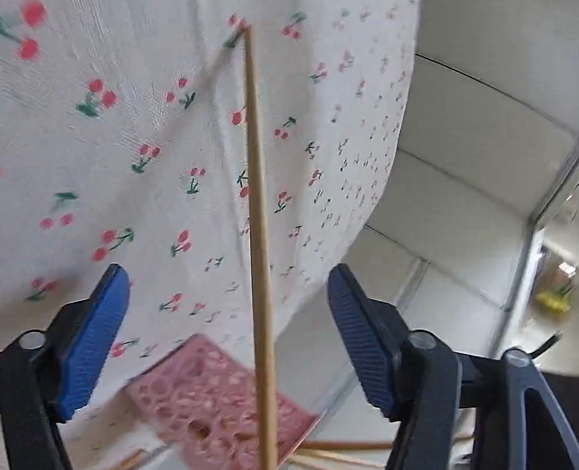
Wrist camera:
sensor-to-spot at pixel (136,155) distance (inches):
4.3
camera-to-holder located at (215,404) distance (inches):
7.9
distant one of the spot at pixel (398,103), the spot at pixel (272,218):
spot at pixel (398,103)
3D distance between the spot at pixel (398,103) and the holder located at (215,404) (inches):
12.9
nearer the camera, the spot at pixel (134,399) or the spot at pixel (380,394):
spot at pixel (380,394)
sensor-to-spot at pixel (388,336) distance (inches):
3.3
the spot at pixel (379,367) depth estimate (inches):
3.2
